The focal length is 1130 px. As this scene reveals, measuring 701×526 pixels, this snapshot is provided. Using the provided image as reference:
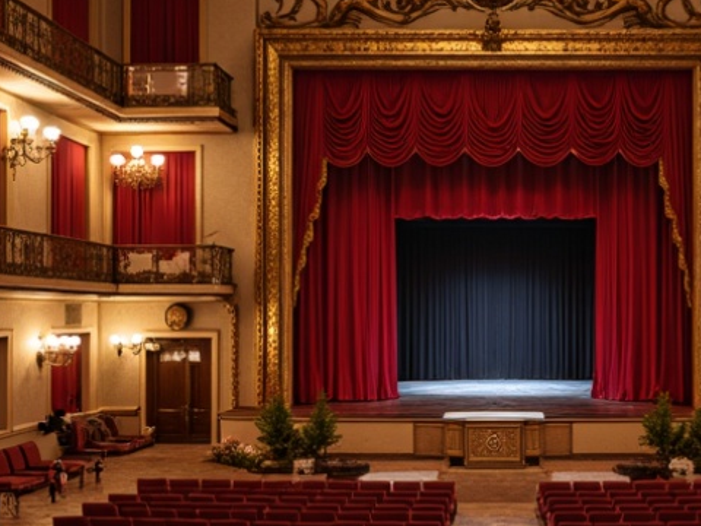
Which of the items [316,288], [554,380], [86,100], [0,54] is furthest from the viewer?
[554,380]

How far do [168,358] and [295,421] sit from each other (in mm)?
3361

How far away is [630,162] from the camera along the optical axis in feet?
70.8

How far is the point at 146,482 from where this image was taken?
14835 mm

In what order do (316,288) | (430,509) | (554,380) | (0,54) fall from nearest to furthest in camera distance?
(430,509)
(0,54)
(316,288)
(554,380)

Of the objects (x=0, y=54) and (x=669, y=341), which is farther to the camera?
(x=669, y=341)

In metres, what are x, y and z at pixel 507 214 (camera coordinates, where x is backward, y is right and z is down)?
(-23.47, 3.31, -1.03)

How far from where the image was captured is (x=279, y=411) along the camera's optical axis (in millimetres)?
18749

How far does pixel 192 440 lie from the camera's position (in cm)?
2229

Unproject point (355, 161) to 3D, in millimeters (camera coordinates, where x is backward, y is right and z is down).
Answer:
(-21976, 125, -1987)

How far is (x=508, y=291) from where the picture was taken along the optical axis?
28.5 metres

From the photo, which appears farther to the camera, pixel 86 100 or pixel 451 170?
pixel 451 170

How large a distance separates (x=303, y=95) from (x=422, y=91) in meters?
2.35

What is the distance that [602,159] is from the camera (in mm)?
21479

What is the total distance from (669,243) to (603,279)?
1571 mm

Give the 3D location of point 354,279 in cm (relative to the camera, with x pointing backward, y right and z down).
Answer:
(-2356, 11, 33)

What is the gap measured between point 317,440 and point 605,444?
5.25m

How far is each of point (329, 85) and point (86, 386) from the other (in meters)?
7.21

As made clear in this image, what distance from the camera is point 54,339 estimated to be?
785 inches

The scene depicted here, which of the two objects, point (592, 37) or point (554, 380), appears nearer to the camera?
point (592, 37)

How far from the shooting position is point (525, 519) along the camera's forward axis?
14815mm

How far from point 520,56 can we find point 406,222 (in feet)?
26.8

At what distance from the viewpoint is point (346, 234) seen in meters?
23.5
